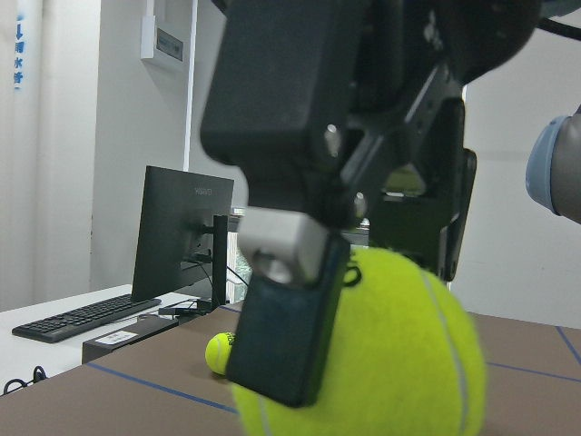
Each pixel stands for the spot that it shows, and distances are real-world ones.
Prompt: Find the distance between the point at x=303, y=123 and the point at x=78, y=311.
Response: approx. 138.6 centimeters

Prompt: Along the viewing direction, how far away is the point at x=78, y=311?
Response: approx. 127.2 centimeters

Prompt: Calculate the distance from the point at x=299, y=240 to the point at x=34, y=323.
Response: approx. 128.4 centimeters

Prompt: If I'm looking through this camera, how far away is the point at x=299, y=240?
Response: approx. 9.1 centimeters

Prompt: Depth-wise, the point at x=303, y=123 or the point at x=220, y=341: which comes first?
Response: the point at x=303, y=123

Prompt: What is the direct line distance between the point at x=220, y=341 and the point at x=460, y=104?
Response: approx. 61.4 centimeters

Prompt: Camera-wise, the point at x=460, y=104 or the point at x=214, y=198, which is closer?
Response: the point at x=460, y=104

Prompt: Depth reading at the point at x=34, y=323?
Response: approx. 113.5 centimeters

